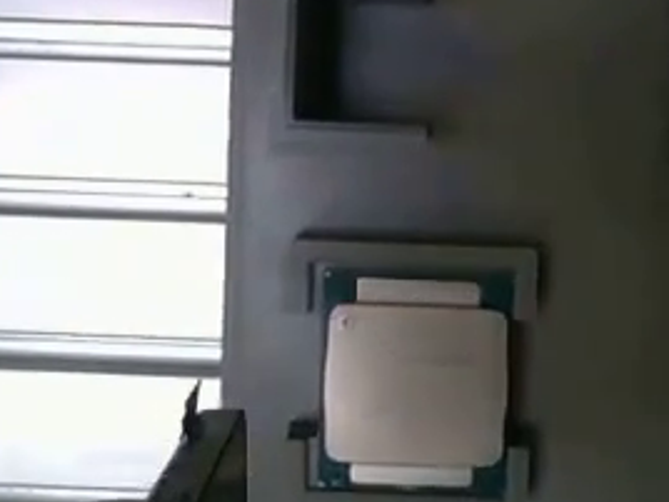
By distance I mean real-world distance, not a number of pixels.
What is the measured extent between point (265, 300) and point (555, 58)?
92 millimetres

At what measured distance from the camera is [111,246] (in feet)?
0.84

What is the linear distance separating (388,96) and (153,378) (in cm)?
9.4

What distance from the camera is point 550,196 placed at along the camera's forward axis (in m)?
0.24

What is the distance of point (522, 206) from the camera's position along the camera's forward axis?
0.24m

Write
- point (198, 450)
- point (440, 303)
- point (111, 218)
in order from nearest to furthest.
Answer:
point (198, 450)
point (440, 303)
point (111, 218)

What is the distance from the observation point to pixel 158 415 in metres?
0.26

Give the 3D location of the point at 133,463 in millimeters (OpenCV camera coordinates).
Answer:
(-51, 54, 264)

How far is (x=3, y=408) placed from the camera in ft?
0.87

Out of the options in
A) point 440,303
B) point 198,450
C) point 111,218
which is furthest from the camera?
point 111,218

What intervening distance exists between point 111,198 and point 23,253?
2.6 cm

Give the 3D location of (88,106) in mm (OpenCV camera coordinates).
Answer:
(-62, -37, 250)

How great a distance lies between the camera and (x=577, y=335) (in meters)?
0.24

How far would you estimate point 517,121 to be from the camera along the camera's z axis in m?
0.24

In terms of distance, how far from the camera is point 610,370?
0.805 ft

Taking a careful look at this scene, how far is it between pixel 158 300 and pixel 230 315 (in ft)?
0.07

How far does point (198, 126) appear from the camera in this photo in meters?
0.25

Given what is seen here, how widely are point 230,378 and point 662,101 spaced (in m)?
0.13

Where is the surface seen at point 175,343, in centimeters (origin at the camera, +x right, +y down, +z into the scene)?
(-4.0, 2.3, 25.8)

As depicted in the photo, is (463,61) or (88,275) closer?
(463,61)

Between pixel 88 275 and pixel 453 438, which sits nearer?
pixel 453 438

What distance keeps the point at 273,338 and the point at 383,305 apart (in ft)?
0.10

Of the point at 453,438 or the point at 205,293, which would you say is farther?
the point at 205,293
